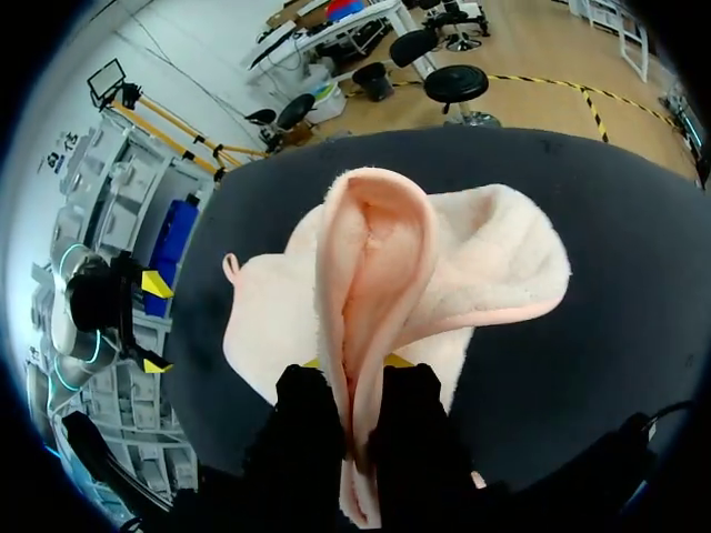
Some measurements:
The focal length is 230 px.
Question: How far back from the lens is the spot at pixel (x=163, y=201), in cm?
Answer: 135.2

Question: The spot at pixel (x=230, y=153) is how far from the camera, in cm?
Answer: 168.6

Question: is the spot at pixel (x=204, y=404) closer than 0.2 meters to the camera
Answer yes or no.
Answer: no

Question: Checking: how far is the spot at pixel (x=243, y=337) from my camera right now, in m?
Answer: 0.216

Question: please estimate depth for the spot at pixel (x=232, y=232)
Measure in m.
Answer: 0.391

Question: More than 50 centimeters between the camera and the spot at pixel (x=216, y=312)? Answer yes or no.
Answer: no

